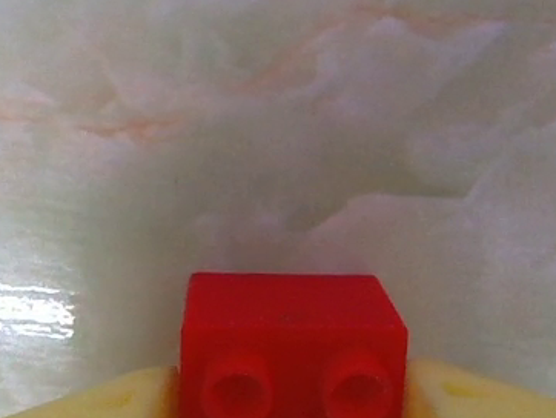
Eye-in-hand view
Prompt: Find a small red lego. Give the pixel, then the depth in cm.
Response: (291, 395), 9 cm

